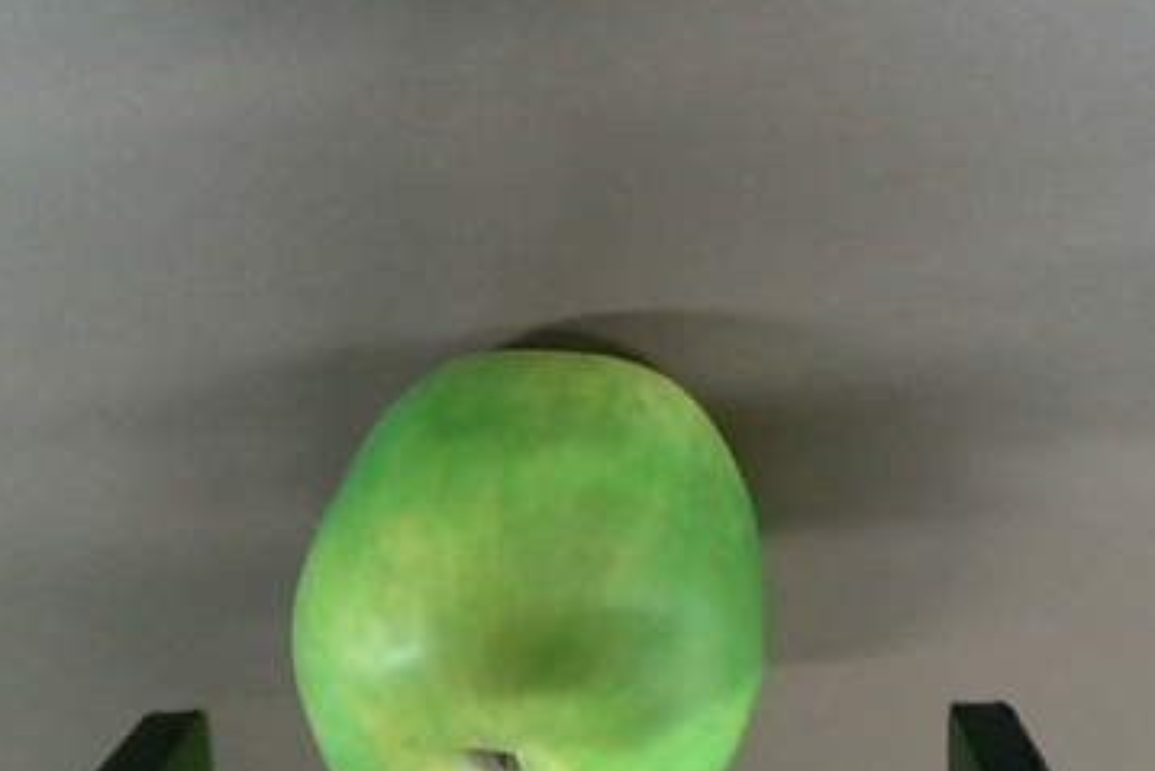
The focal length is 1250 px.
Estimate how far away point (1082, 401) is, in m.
0.224
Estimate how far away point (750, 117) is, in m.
0.209
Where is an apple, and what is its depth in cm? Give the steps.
Pixel: (533, 591)
Endpoints: (295, 609), (763, 609)
Size in the image = 763 − 295 = 468 px
True size ≈ 7.3 cm
Depth = focal length × true size ÷ size in the image = 1250 × 7.3 ÷ 468 = 19.5 cm
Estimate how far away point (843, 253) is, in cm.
21.7
